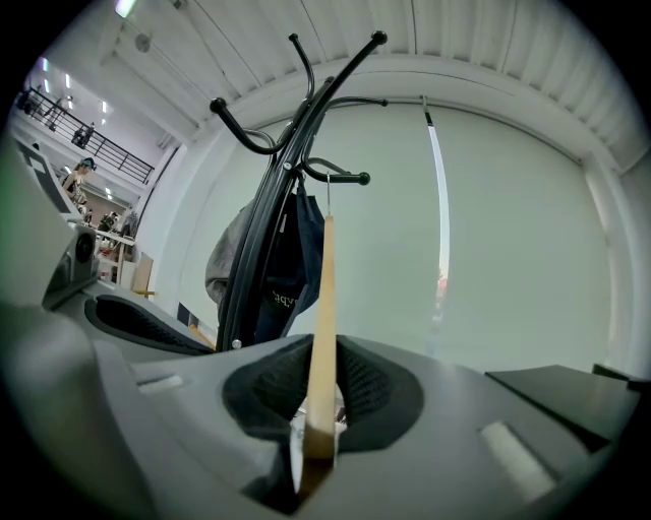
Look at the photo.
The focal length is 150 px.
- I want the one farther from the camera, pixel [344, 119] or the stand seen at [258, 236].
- Pixel [344, 119].
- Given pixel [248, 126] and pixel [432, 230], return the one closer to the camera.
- Pixel [432, 230].
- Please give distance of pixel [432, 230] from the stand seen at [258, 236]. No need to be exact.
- 0.63 m.
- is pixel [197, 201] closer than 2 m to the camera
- Yes.
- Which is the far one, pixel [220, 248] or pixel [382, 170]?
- Pixel [382, 170].
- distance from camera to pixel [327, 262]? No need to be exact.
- 0.14 m.
